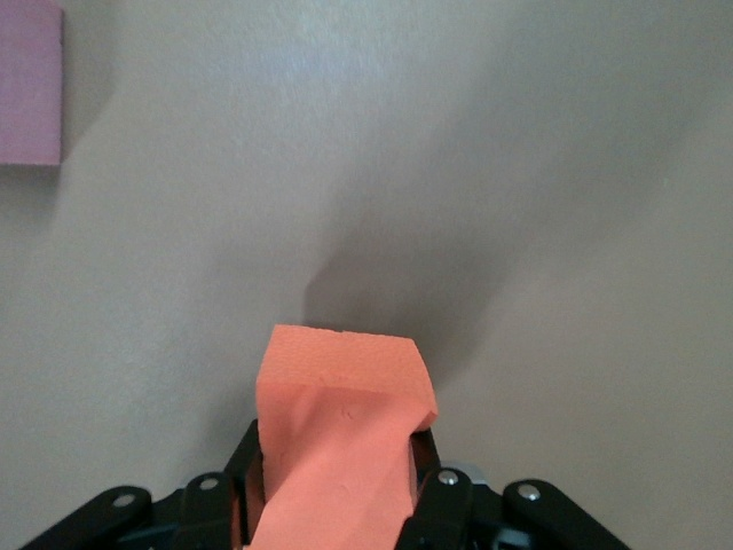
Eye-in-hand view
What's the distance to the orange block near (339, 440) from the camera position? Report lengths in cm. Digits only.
13.6
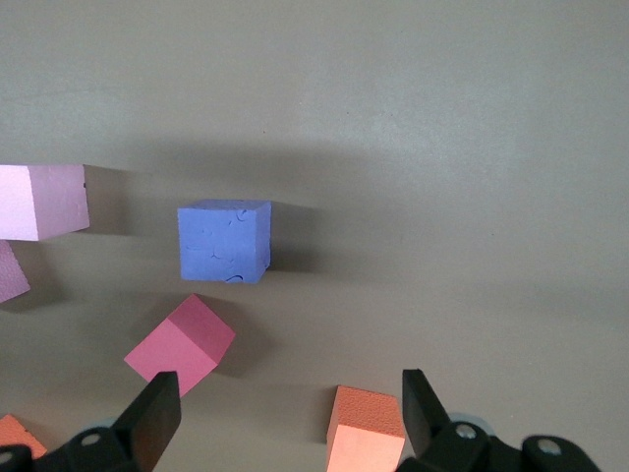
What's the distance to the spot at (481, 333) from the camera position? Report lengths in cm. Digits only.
36.3
